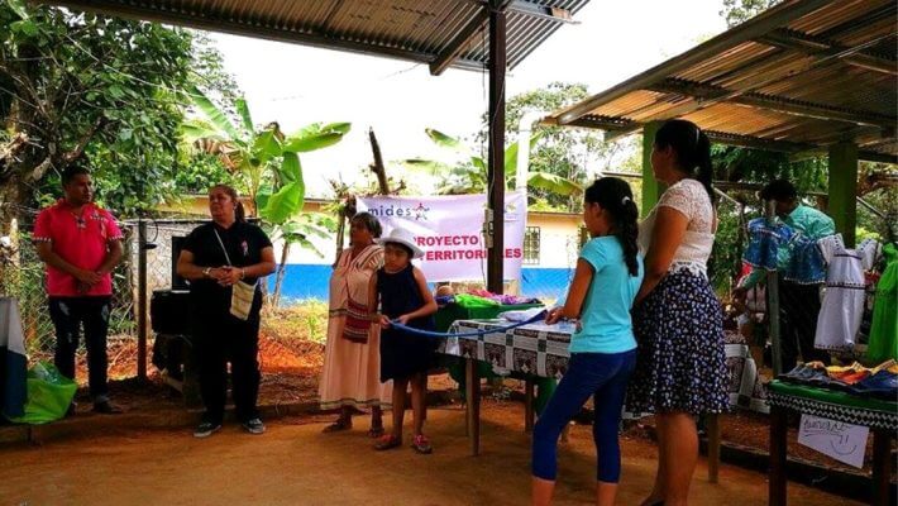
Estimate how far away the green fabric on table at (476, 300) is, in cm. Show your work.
Opposite edges: (453, 298), (500, 303)
Physical span: about 35.3 cm
Apparent span = sqrt((500 - 453)^2 + (303 - 298)^2) = 47 px
Focal length: about 650 px
Depth = focal length * physical span / apparent span = 650 * 35.3 / 47 = 488.2 cm
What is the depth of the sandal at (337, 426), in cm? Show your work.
Opposite edges: (323, 429), (352, 426)
Physical span: about 22.1 cm
Apparent span = sqrt((352 - 323)^2 + (429 - 426)^2) = 29 px
Depth = focal length * physical span / apparent span = 650 * 22.1 / 29 = 495.3 cm
